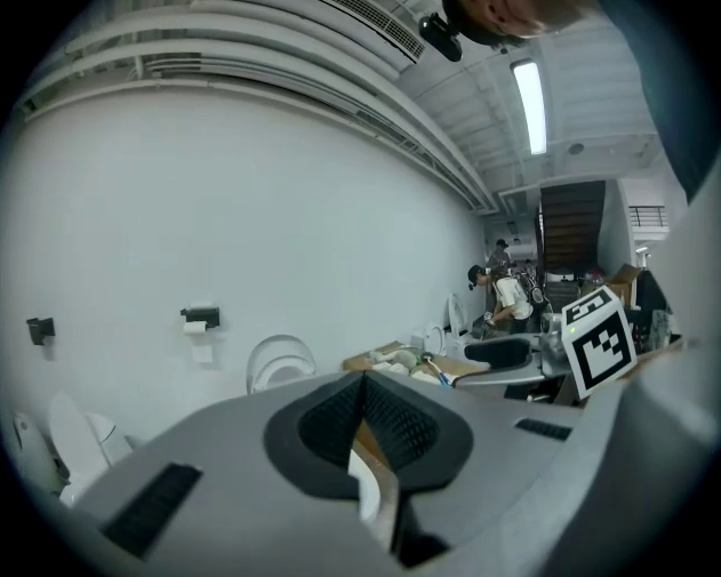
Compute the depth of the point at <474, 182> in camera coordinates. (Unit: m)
1.896 m

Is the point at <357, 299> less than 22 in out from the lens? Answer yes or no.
No

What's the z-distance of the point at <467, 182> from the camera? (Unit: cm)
191.6 cm

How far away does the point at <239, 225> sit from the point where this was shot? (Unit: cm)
75.5 cm

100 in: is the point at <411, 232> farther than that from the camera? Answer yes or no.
No

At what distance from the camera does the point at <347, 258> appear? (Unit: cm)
117.2 cm

